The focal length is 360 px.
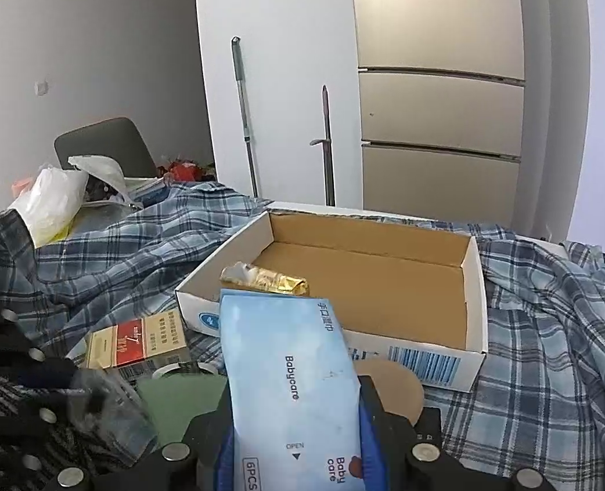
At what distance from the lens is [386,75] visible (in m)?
1.00

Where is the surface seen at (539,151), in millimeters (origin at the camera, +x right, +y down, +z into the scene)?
(1072, -470, 1334)

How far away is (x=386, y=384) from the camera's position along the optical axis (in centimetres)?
19.3

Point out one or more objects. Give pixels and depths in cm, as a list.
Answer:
- pale blue wipes pack (291, 405): 9.5 cm

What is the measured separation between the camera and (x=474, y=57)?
0.87 meters

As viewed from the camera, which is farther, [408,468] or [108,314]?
[108,314]

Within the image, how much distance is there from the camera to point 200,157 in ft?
11.65

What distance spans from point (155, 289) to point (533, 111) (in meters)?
1.64

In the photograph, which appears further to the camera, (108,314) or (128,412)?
(108,314)

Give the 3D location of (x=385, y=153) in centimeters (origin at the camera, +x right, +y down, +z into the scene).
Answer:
(26.7, -30.2, 111.6)

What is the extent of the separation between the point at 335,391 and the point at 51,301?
1.124 feet

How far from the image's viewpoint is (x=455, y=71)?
0.92 meters

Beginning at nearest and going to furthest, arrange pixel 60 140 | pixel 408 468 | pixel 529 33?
pixel 408 468 → pixel 60 140 → pixel 529 33

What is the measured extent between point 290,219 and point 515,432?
1.054 ft

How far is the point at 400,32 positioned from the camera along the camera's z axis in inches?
36.24

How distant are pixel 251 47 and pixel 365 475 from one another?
6.102ft

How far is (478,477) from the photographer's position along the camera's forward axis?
0.06 metres

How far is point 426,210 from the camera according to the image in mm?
1141
